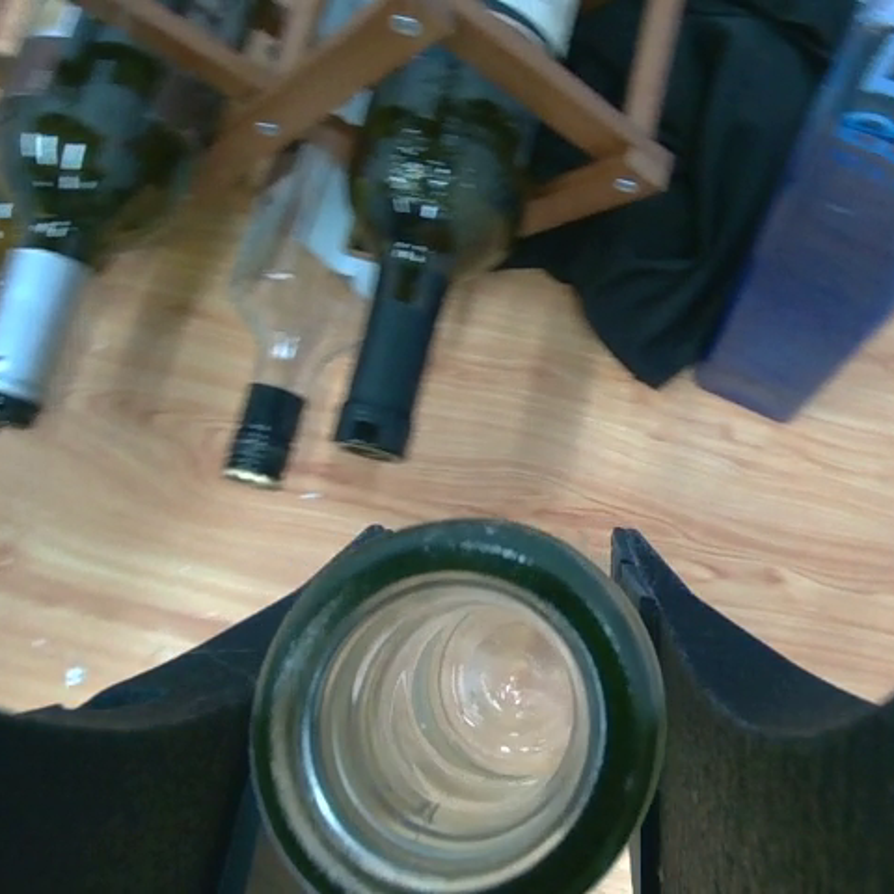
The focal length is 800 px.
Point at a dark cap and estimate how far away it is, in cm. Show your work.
Location: (274, 408)
Endpoints: (249, 482), (280, 388)
Size in the image = √((280 - 249)² + (482 - 388)²) = 99 px
Real size ≈ 4.6 cm
Depth = focal length × real size / size in the image = 800 × 4.6 / 99 = 37.2 cm
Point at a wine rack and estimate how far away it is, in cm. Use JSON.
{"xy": [285, 92], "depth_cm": 30.4}
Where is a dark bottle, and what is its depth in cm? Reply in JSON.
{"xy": [449, 131], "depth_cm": 30.3}
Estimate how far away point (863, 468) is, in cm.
44.3
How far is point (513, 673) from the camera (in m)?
0.092
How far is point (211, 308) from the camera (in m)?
0.485
